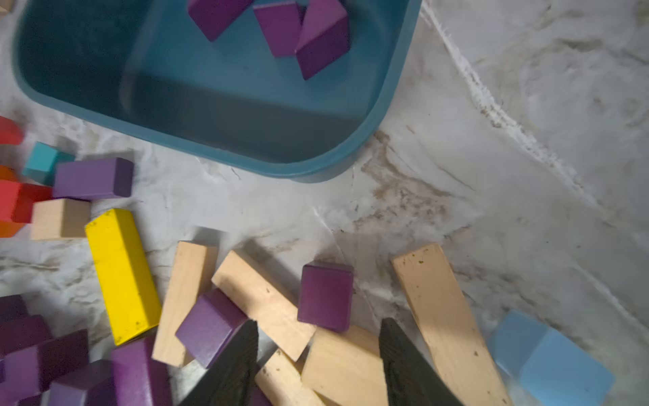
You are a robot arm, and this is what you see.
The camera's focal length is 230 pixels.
1. Are you pointing at the purple brick at <325, 296> closely enough that the miss is under 4 cm? Write 1 for yes and 0 for no.
1
2. Say how far the tool tip is from the storage bin at <325, 122>. No need to be exact. Use a full sentence.
Measured at the fingertips, my distance to the storage bin at <325, 122> is 13 cm.
3. how far away is the purple brick at <325, 296> from the camera in this shot
No need to be exact. Use a full sentence.
The purple brick at <325, 296> sits 13 cm from the camera.
